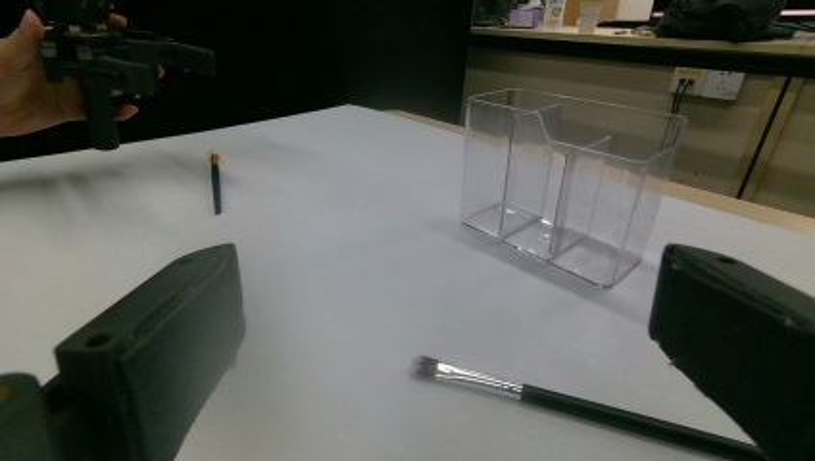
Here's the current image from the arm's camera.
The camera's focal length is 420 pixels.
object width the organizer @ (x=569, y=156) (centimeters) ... 13
